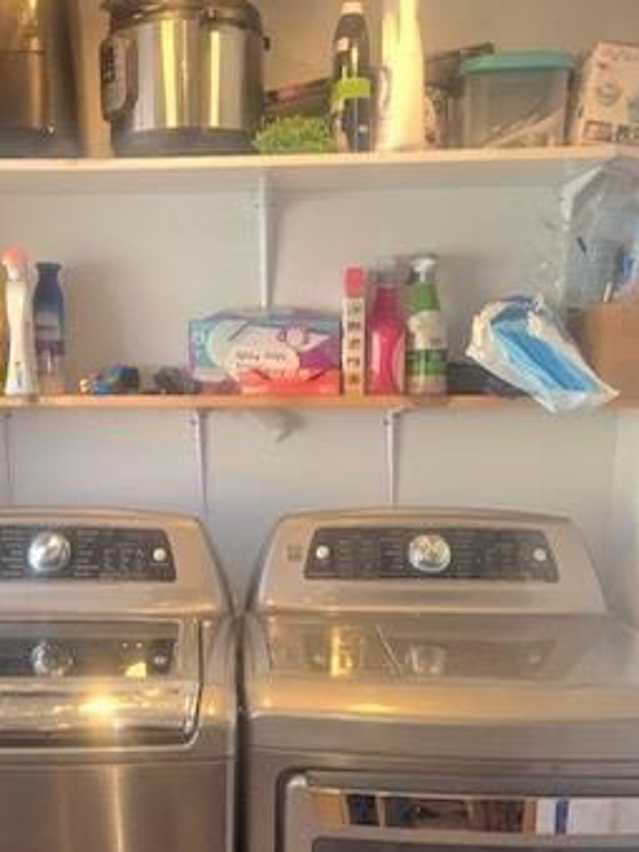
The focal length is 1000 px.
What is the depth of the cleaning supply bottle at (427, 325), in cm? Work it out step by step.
Edges: (427, 255), (427, 396)
Physical size ≈ 25.0 cm
Size in pixels = 396 − 255 = 141 px
Distance from the camera = focal length × physical size / size in pixels = 1000 × 25.0 / 141 = 177.3 cm
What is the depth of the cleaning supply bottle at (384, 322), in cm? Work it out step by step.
Edges: (387, 266), (386, 395)
Physical size ≈ 23.5 cm
Size in pixels = √((387 − 386)² + (395 − 266)²) = 129 px
Distance from the camera = focal length × physical size / size in pixels = 1000 × 23.5 / 129 = 182.2 cm
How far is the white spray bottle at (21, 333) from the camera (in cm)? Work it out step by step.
Edges: (17, 248), (21, 398)
Physical size ≈ 27.0 cm
Size in pixels = √((21 − 17)² + (398 − 248)²) = 150 px
Distance from the camera = focal length × physical size / size in pixels = 1000 × 27.0 / 150 = 180.0 cm
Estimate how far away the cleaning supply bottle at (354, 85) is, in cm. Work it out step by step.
Edges: (352, 1), (351, 152)
Physical size ≈ 25.2 cm
Size in pixels = √((352 − 351)² + (152 − 1)²) = 151 px
Distance from the camera = focal length × physical size / size in pixels = 1000 × 25.2 / 151 = 166.9 cm
